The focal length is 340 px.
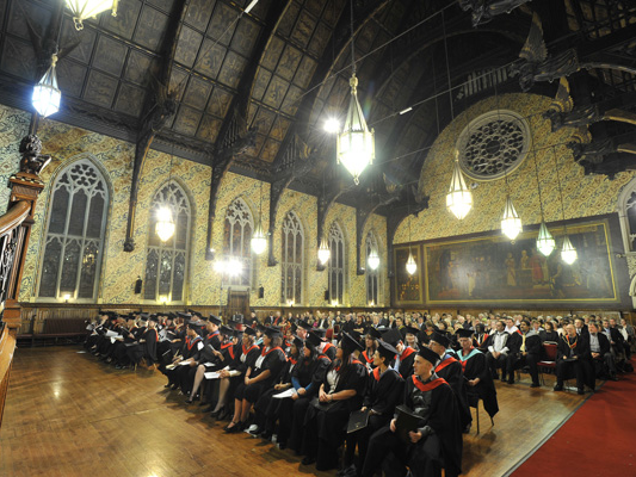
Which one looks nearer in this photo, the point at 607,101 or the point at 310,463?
the point at 310,463

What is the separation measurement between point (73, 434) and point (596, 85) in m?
18.8

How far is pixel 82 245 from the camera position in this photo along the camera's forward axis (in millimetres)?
11616

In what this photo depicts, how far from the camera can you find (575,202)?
15.7 meters

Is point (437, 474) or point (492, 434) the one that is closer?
point (437, 474)

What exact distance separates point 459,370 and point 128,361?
806cm

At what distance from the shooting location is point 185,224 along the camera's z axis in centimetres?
1416

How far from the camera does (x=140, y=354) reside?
27.3 feet

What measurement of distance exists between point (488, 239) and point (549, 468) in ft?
50.0

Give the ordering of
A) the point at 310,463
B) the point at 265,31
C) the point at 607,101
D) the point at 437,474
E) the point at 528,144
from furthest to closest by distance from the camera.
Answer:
the point at 528,144 > the point at 265,31 > the point at 607,101 > the point at 310,463 > the point at 437,474

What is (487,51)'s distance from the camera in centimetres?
1698

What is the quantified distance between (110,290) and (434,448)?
11.9 m

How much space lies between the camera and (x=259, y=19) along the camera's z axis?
1295 cm

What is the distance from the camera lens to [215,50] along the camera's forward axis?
12.9 m

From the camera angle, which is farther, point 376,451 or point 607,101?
point 607,101

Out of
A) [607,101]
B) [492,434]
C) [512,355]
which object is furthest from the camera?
[607,101]

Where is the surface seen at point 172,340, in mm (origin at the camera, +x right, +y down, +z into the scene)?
(-3756, 2623, 8696)

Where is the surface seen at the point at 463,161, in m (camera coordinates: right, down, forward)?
(8.08, -4.29, 19.52)

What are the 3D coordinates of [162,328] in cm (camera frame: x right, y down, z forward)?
(-439, 254, 953)

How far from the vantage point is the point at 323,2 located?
13.8 meters

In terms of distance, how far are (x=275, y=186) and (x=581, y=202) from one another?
1368 centimetres

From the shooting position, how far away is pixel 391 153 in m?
19.8

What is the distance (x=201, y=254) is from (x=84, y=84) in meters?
7.26
